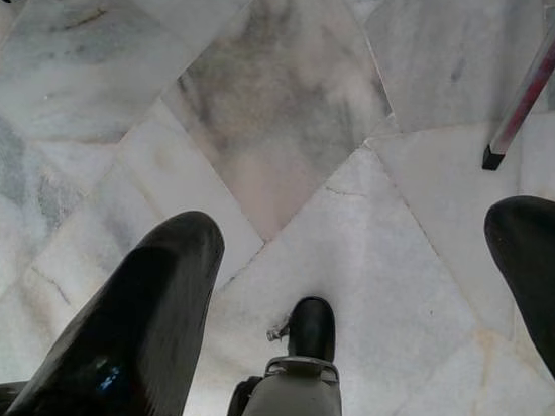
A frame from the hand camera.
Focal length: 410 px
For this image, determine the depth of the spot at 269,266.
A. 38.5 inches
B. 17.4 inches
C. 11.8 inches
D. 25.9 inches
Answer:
D
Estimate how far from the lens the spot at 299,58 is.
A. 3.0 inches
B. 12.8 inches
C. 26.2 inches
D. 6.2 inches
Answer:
C
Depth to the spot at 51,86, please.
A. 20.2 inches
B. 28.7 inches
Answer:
B
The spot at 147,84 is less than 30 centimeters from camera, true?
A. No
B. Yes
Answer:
A
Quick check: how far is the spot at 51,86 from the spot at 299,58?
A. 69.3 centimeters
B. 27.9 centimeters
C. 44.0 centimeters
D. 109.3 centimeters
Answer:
C
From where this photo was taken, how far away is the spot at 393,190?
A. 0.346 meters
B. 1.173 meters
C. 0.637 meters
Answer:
C
